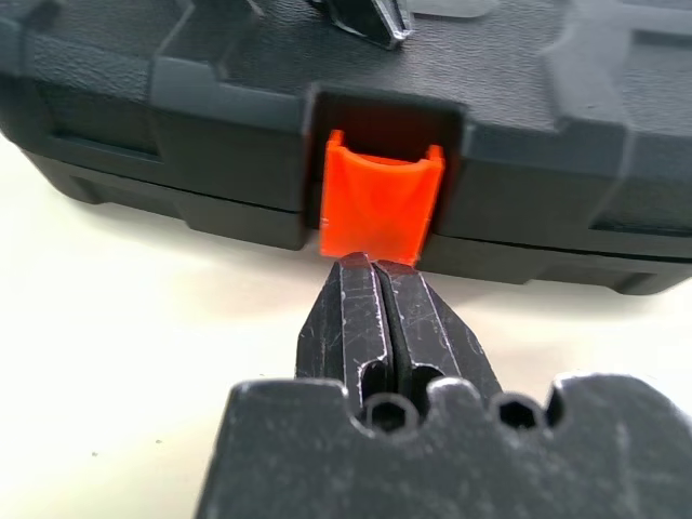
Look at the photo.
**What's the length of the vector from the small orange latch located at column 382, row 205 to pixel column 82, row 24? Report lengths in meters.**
~0.09 meters

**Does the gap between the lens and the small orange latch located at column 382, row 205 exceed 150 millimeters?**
nope

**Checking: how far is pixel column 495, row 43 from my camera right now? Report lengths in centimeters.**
~12 centimeters

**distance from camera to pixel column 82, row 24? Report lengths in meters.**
~0.11 meters

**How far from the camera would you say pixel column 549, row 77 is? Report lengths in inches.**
~4 inches

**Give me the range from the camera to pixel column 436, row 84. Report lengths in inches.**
~4 inches

